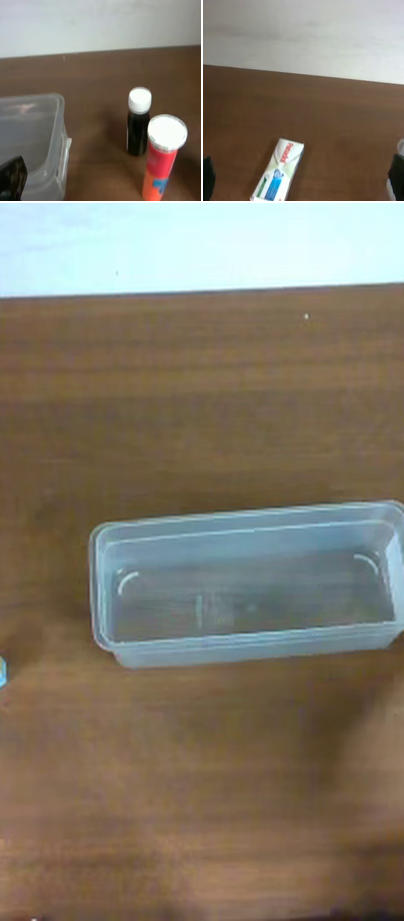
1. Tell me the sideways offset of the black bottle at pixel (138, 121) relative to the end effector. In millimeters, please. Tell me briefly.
34 millimetres to the right.
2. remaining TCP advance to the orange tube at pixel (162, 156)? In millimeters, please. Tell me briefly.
Roughly 56 millimetres.
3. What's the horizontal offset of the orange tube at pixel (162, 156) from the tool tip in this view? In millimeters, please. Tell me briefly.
I'd say 44 millimetres to the right.
